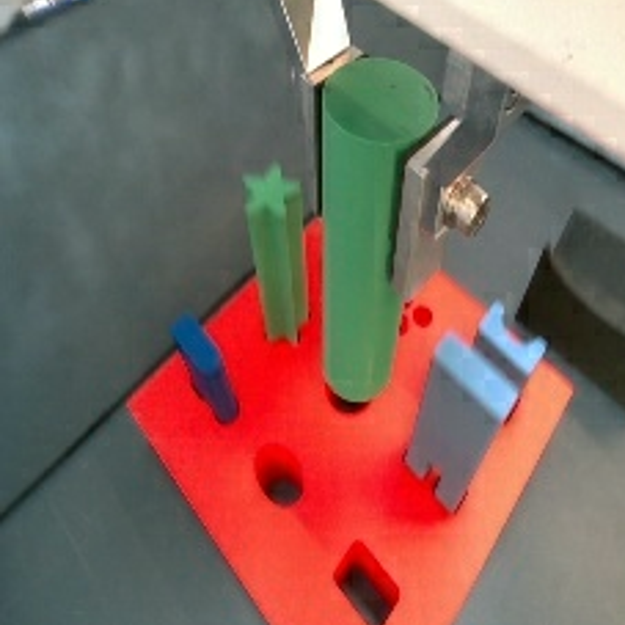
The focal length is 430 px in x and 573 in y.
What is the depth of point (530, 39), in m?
0.069
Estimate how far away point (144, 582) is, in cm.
29.7
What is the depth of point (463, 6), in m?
0.074
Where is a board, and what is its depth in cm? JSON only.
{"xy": [262, 527], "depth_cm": 26.7}
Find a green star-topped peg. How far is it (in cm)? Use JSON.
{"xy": [271, 262], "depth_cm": 28.1}
